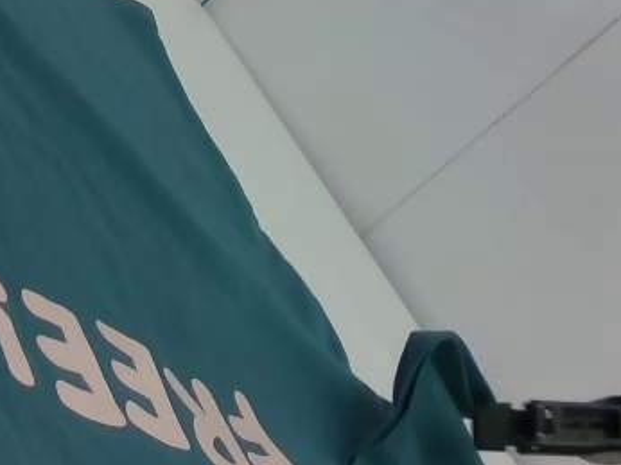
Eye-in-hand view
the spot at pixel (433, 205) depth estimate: 105 cm
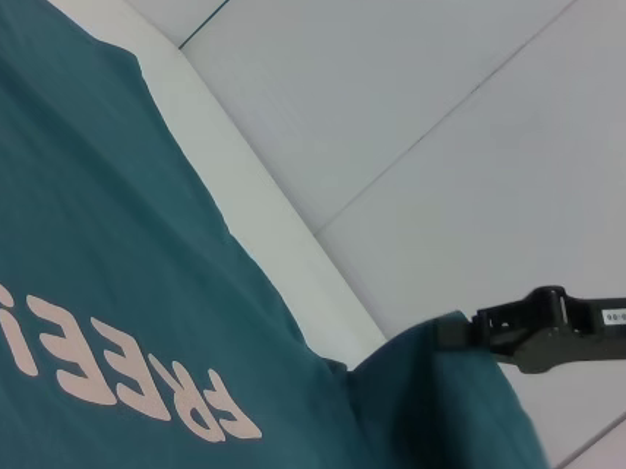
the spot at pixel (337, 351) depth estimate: 73 cm
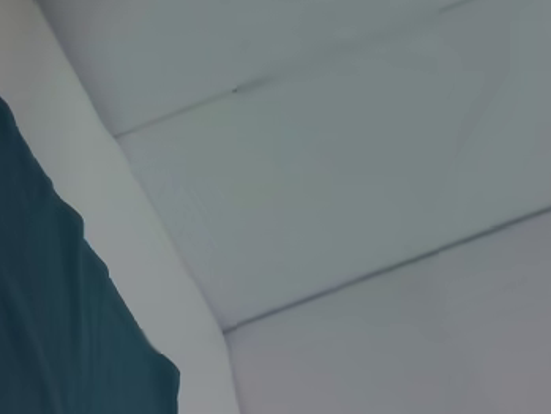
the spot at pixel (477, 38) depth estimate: 108 cm
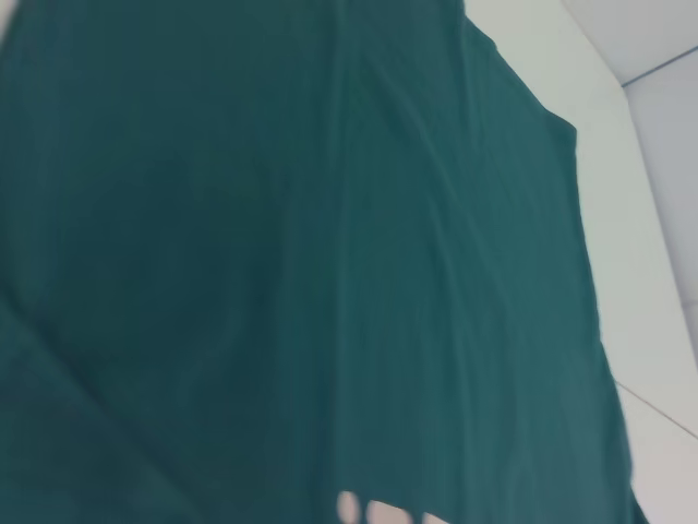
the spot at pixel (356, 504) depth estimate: 29 cm
